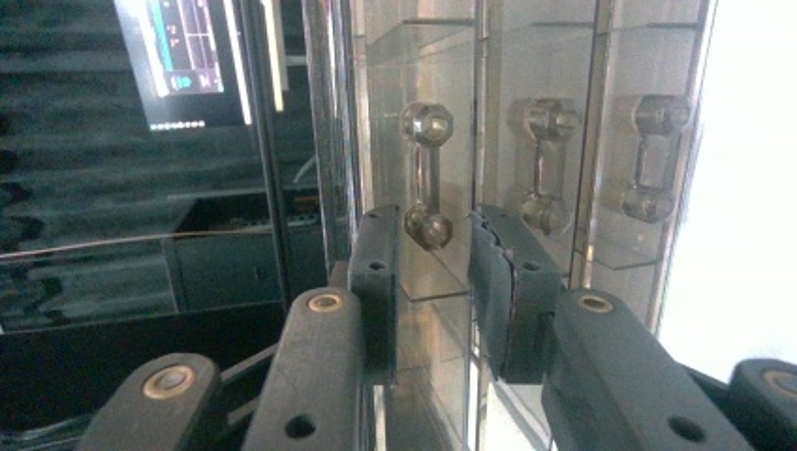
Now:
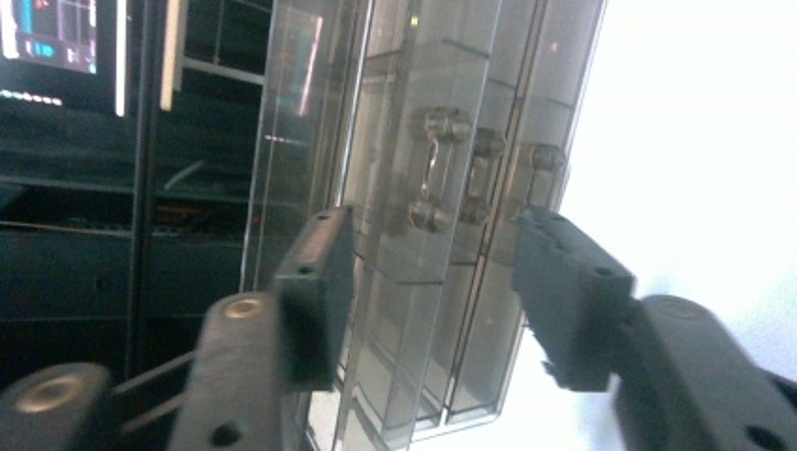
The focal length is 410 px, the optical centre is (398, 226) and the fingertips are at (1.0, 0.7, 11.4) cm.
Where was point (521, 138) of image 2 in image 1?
[613, 91]
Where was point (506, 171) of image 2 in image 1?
[594, 147]
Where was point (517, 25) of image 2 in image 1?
out of view
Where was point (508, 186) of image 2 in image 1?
[601, 167]
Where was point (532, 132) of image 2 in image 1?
[632, 79]
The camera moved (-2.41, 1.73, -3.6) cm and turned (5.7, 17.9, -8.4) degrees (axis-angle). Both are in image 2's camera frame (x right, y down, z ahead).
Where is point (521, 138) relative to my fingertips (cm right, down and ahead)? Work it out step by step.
In image 1: (613, 91)
Lens distortion: small
Without the rotation = (613, 91) rotated by (-5.7, -17.9, 8.4) degrees = (478, 166)
Disparity in x = 478 − 521 = -43 px
Pixels from centre = 478 − 398 = 80 px
Depth = (focal length × move right − pixels from centre × move ahead) / disparity = (410 × (-2.41) − 80 × (-3.6)) / (-43) = (-988.1 − (-288)) / (-43) = -700.1 / (-43) = 16.3 cm
Right of the camera = (x − centre x) × depth / focal length = (521 − 398) × 16.3 / 410 = 4.9 cm
Down from the camera = (y − centre y) × depth / focal length = (138 − 226) × 16.3 / 410 = -3.5 cm
From the fingertips = (right, down, depth) − fingertips = (4.9, -3.5, 16.3) − (1.0, 0.7, 11.4) = (3.9, -4.2, 4.9) cm
Between the fingers? no
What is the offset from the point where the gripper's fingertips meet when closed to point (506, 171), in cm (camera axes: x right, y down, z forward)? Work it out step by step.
In image 1: (594, 147)
Lens distortion: small
Without the rotation = (594, 147) rotated by (-5.7, -17.9, 8.4) degrees = (458, 212)
Disparity in x = 458 − 506 = -48 px
Pixels from centre = 458 − 398 = 60 px
Depth = (focal length × move right − pixels from centre × move ahead) / disparity = (410 × (-2.41) − 60 × (-3.6)) / (-48) = (-988.1 − (-216)) / (-48) = -772.1 / (-48) = 16.1 cm
Right of the camera = (x − centre x) × depth / focal length = (506 − 398) × 16.1 / 410 = 4.2 cm
Down from the camera = (y − centre y) × depth / focal length = (171 − 226) × 16.1 / 410 = -2.2 cm
From the fingertips = (right, down, depth) − fingertips = (4.2, -2.2, 16.1) − (1.0, 0.7, 11.4) = (3.2, -2.9, 4.7) cm
Between the fingers? no
